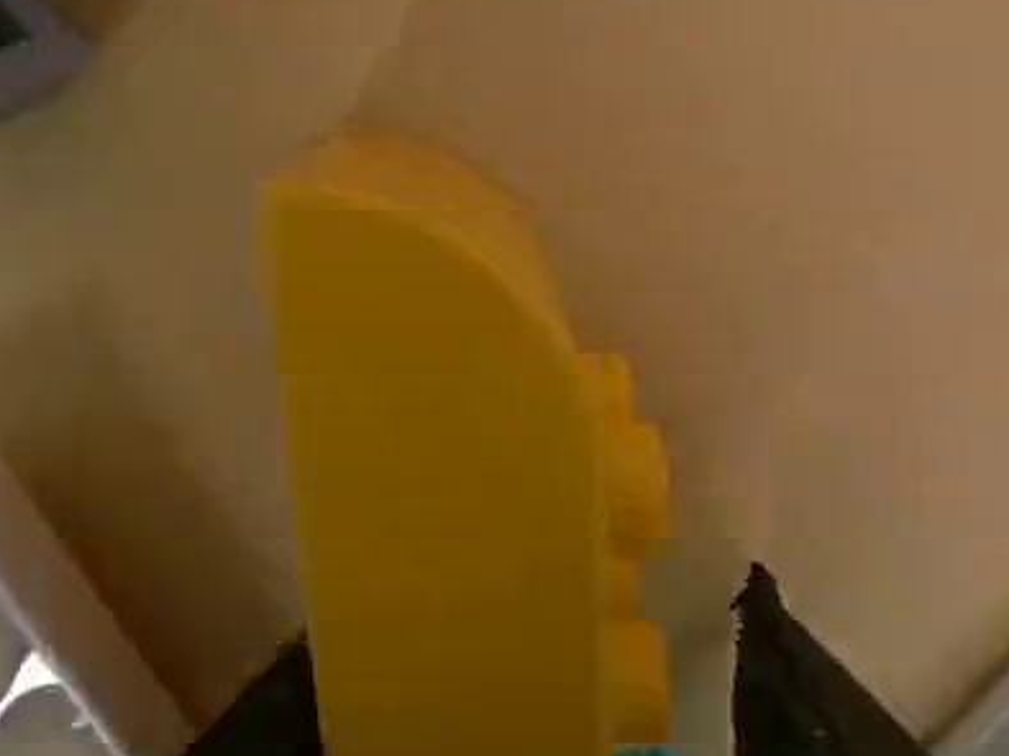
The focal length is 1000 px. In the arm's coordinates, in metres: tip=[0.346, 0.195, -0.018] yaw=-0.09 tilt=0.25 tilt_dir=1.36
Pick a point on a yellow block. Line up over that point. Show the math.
Yellow block: at (431, 521)
Spot straight below the gripper: (549, 664)
Error right in the picture ≈ -0.008 m
Error up in the picture ≈ 0.025 m
Picture right, in the arm's axes = (cos(yaw), sin(yaw)) = (cos(-0.09), sin(-0.09)) = (0.996, -0.090)
Picture up, in the arm's axes = (-sin(yaw), cos(yaw)) = (0.090, 0.996)
Move = error right × picture right + error up × picture up = -0.008 × (0.996, -0.090) + 0.025 × (0.090, 0.996) = (-0.006, 0.026) m
Target = tip + move = (0.346, 0.195) + (-0.006, 0.026) = (0.340, 0.221) m
Length of the move = √((-0.006)² + 0.026²) = 0.027 m
Lined up already (within 0.02 m)? 0.027 ≥ 0.02, so no
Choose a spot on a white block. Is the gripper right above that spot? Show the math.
White block: at (78, 603)
Spot straight below the gripper: (549, 664)
Error right in the picture ≈ -0.044 m
Error up in the picture ≈ 0.008 m
Picture right, in the arm's axes = (cos(yaw), sin(yaw)) = (cos(-0.09), sin(-0.09)) = (0.996, -0.090)
Picture up, in the arm's axes = (-sin(yaw), cos(yaw)) = (0.090, 0.996)
Move = error right × picture right + error up × picture up = -0.044 × (0.996, -0.090) + 0.008 × (0.090, 0.996) = (-0.043, 0.012) m
Target = tip + move = (0.346, 0.195) + (-0.043, 0.012) = (0.303, 0.207) m
Length of the move = √((-0.043)² + 0.012²) = 0.045 m
Lined up (within 0.02 m)? 0.045 ≥ 0.02, so no
